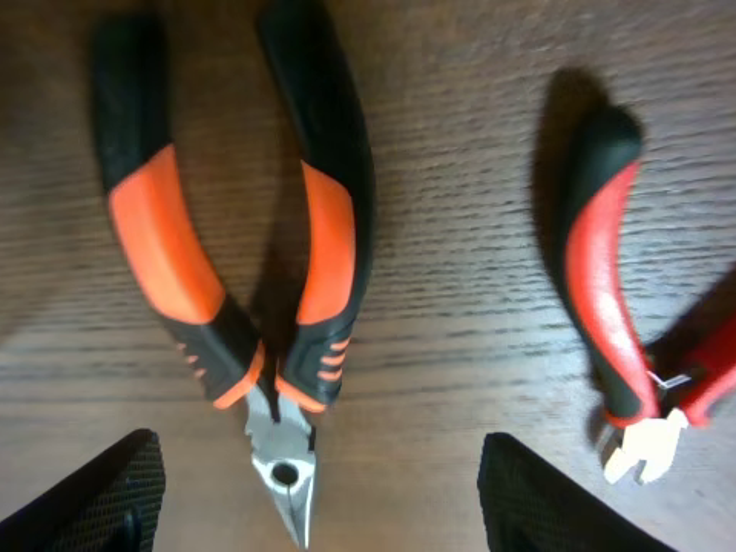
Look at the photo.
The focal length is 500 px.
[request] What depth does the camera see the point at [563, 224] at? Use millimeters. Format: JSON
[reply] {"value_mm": 105}
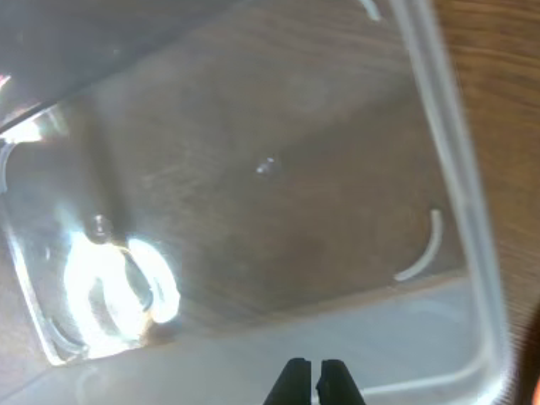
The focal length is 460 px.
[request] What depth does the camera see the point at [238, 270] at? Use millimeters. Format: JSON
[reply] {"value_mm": 259}
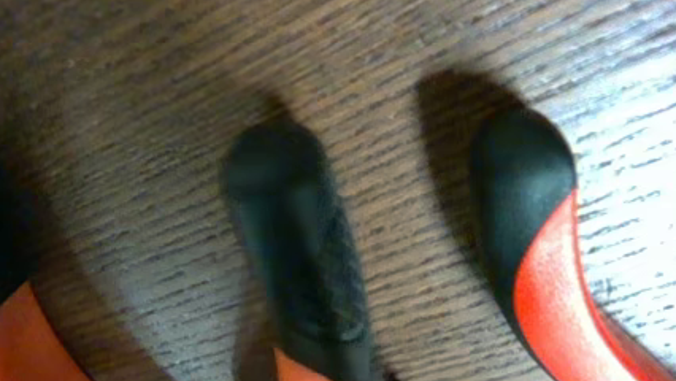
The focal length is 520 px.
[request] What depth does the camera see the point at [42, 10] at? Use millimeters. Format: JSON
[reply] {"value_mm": 62}
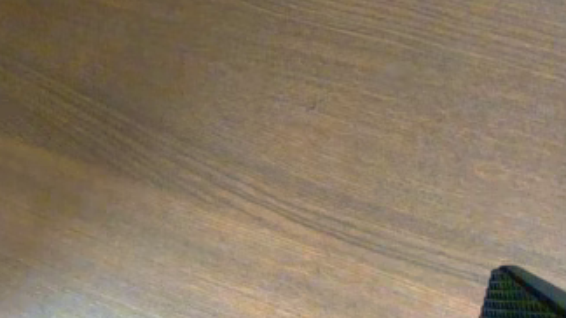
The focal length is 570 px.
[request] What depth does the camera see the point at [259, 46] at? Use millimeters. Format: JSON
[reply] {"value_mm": 479}
